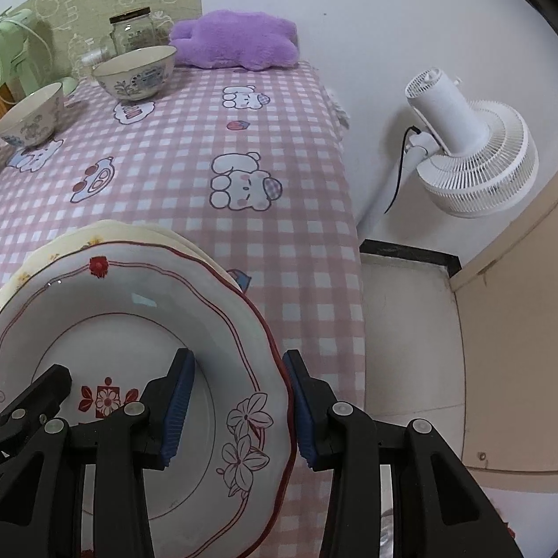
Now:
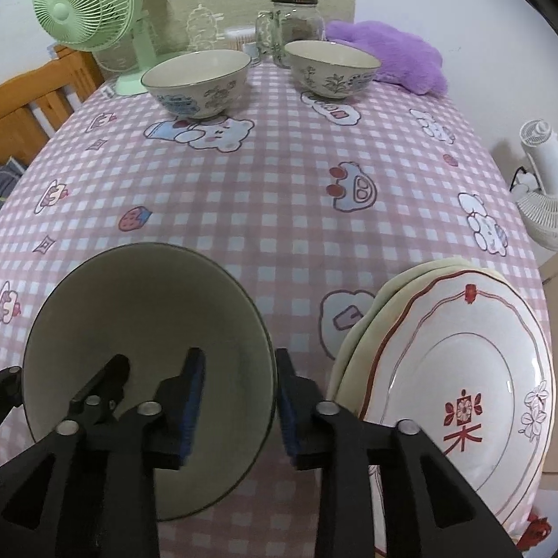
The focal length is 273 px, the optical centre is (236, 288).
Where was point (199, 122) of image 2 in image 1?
[35, 148]
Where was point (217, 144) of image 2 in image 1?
[33, 166]
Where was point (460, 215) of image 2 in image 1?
[203, 177]
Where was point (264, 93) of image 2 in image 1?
[91, 110]
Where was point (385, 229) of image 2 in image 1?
[98, 210]
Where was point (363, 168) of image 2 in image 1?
[114, 160]
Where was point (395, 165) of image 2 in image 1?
[150, 147]
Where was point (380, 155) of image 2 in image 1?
[140, 143]
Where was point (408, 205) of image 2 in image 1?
[135, 183]
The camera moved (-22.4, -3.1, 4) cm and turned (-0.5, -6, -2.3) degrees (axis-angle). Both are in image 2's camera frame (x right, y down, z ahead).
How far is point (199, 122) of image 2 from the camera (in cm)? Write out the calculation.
In image 1: (35, 148)
Lens distortion: too large to triangulate
Depth ≈ 28.2 cm
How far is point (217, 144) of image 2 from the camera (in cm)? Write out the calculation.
In image 1: (33, 166)
Lens distortion: too large to triangulate
Depth ≈ 25.6 cm
